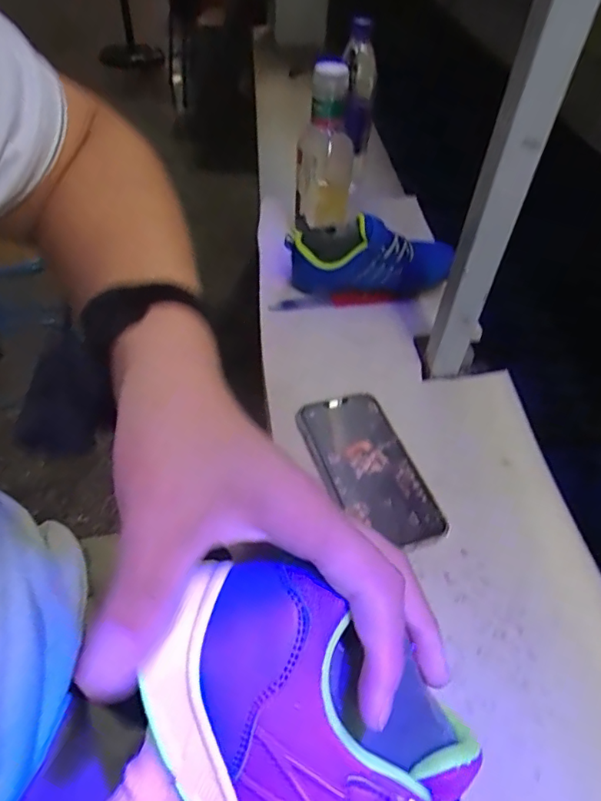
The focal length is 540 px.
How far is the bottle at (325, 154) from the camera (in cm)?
69.0
